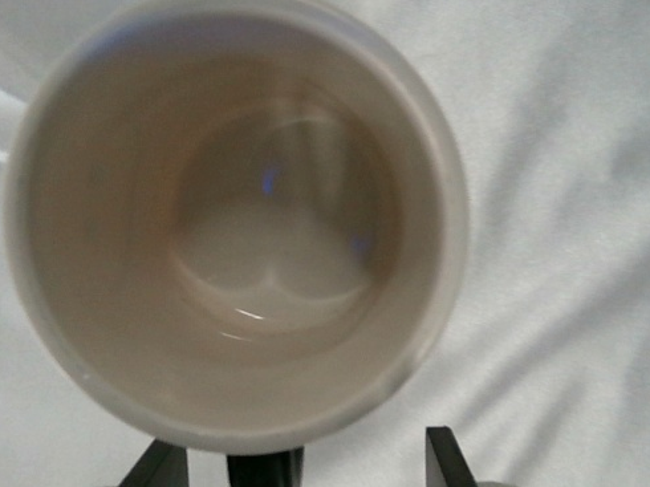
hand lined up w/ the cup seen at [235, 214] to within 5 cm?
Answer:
no
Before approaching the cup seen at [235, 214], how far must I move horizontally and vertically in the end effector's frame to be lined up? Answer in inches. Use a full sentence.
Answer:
To line the gripper up with the cup seen at [235, 214] in its own frame, it should move 0.9 in left and 2.9 in up.
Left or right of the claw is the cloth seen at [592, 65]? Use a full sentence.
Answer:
With respect to the fingers, the cloth seen at [592, 65] is located on the right.
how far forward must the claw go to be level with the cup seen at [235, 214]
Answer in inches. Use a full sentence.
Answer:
The remaining forward travel before the fingers are even with the cup seen at [235, 214] is 0.4 in.
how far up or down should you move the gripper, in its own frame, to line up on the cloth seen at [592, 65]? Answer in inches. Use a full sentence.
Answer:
The TCP, moving up or down in the gripper frame to center on the cloth seen at [592, 65], needs to go 4.9 in up.
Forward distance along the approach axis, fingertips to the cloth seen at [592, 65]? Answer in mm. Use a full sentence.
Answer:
The forward distance from the fingertips along the approach axis to the cloth seen at [592, 65] is 27 mm.
